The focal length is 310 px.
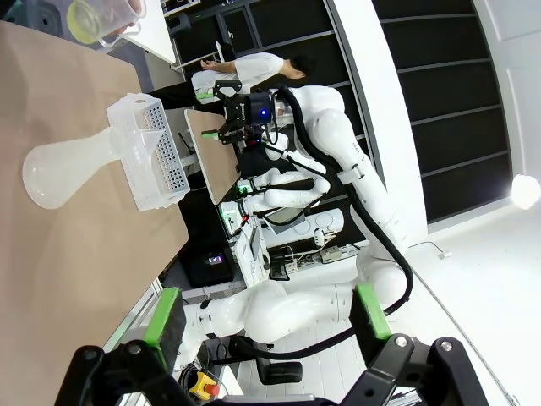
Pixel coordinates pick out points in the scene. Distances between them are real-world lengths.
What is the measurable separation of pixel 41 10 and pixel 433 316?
4.19 m

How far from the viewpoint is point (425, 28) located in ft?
13.09

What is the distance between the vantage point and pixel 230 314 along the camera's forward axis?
31.50 inches

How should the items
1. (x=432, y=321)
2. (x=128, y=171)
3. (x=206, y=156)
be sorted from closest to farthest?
1. (x=128, y=171)
2. (x=206, y=156)
3. (x=432, y=321)

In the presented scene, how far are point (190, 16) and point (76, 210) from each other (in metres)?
5.36

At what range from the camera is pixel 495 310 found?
262.7cm

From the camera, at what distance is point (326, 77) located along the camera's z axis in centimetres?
463.3

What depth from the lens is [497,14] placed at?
10.473 ft

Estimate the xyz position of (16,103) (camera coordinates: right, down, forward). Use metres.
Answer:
(-0.404, -0.166, 0.345)

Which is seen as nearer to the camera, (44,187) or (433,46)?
(44,187)

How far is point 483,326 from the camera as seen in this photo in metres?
2.53

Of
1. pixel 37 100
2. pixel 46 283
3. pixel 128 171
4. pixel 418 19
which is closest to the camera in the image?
pixel 46 283

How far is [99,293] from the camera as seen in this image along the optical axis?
1.536ft

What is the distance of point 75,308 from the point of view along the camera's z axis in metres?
0.40

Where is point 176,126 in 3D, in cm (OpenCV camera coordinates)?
(-113.2, -98.8, 350.8)

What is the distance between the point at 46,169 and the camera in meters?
0.36

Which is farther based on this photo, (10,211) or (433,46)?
(433,46)

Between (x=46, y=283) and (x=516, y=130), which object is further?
(x=516, y=130)

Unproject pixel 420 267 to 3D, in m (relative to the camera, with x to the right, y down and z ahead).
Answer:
(2.186, 0.865, 4.013)

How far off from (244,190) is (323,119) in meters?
2.02

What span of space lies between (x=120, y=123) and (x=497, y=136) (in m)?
5.94

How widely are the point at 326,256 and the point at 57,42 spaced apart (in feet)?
15.15

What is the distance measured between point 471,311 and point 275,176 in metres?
2.68
